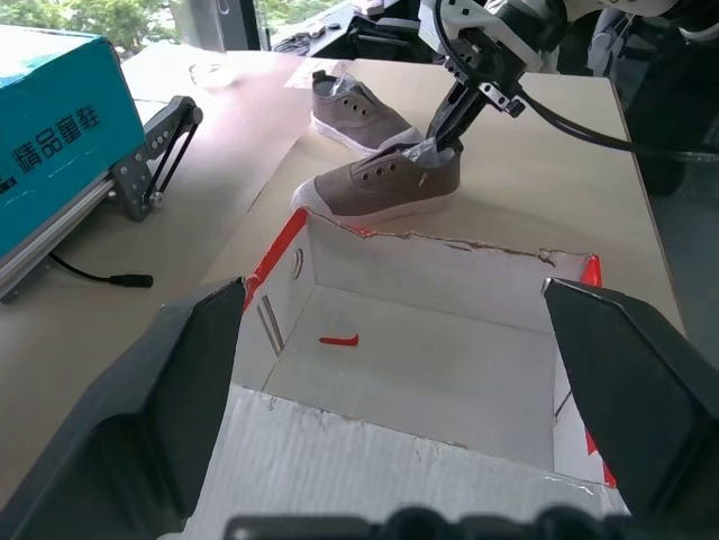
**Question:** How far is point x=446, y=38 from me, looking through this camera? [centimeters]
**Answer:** 32.3 cm

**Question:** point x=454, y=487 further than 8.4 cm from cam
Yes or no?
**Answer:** yes

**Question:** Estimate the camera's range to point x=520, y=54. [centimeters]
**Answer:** 32.2 cm

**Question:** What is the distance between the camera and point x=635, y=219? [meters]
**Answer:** 0.413 m

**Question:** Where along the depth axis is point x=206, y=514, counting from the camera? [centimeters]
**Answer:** 19.0 cm

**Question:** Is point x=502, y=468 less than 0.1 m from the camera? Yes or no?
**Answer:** no

